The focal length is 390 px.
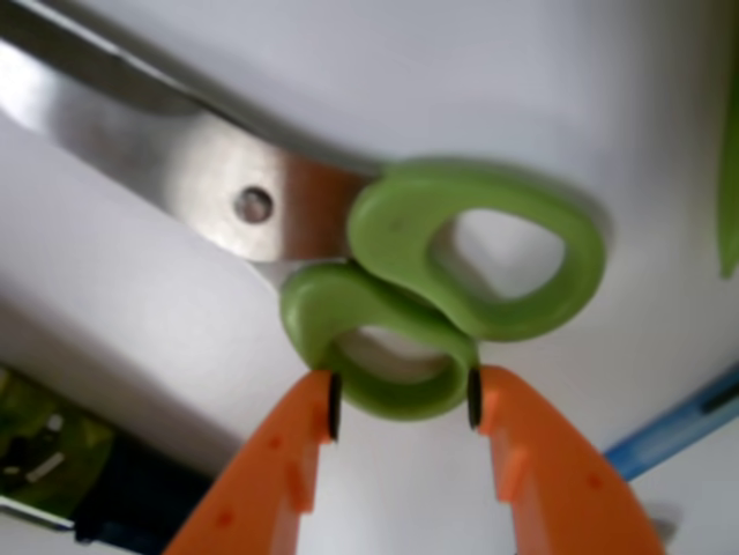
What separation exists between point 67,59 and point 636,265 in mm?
86

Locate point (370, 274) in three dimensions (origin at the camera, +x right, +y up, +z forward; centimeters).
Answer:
(-0.2, 0.2, 6.4)

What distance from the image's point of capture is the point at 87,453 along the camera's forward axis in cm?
6.9

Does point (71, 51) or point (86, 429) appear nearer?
point (71, 51)

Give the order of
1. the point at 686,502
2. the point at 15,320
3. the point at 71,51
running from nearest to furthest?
the point at 71,51
the point at 15,320
the point at 686,502

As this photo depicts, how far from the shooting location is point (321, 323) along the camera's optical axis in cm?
6.6

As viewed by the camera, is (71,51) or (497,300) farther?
(497,300)

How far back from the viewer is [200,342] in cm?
7.1

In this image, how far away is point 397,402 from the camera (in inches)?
3.10

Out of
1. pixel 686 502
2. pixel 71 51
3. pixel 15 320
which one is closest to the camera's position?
pixel 71 51

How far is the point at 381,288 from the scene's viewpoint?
0.213 ft

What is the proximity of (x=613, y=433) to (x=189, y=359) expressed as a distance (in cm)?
9.9

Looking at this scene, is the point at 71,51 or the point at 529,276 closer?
the point at 71,51

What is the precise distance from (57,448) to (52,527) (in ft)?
0.05

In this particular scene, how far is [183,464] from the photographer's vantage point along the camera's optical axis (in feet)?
0.30

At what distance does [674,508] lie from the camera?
0.13 meters

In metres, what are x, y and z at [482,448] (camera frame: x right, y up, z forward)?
(0.025, -0.040, 0.097)

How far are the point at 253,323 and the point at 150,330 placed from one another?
0.02 metres

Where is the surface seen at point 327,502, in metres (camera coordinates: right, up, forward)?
(-0.015, -0.060, 0.108)

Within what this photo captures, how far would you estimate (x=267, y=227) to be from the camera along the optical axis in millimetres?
57

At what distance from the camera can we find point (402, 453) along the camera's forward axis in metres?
0.10
